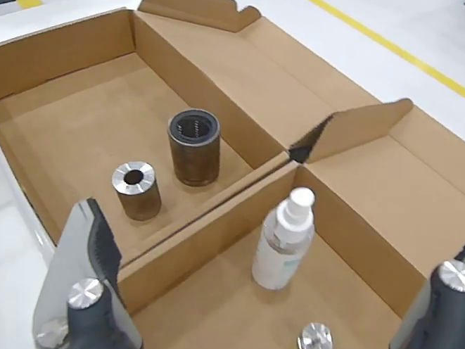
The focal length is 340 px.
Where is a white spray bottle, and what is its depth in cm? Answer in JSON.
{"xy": [283, 245], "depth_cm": 25.0}
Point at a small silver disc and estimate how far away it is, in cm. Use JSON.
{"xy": [316, 342], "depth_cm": 25.6}
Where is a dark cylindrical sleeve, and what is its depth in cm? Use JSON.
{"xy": [192, 146], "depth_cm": 32.3}
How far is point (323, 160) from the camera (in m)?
0.35
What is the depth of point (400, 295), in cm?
31.2
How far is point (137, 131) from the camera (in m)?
0.41
